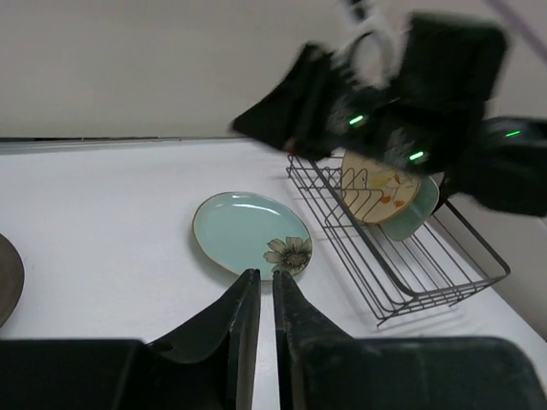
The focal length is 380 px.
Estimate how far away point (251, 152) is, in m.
0.797
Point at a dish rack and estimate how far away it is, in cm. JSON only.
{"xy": [426, 271], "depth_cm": 70.9}
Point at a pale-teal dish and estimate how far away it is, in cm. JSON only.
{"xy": [244, 229], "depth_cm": 61.7}
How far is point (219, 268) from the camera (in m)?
0.550
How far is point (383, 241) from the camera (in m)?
0.733
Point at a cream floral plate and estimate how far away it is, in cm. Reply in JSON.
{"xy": [378, 191], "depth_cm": 69.3}
